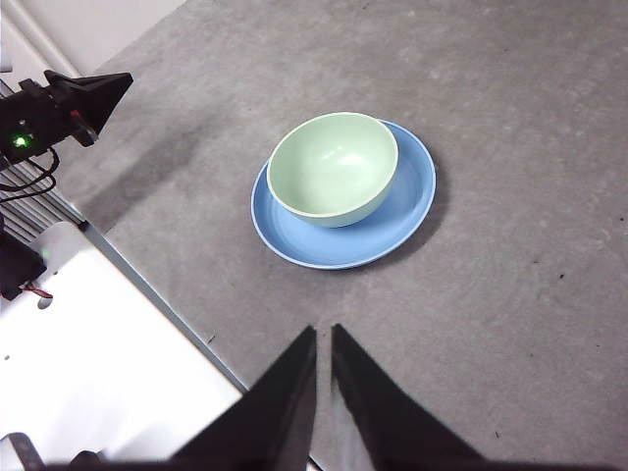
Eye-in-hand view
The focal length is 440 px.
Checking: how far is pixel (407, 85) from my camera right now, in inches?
22.0 in

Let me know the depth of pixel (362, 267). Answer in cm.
44.1 cm

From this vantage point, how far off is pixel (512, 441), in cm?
33.4 cm

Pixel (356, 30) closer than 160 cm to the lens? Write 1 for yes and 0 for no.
1

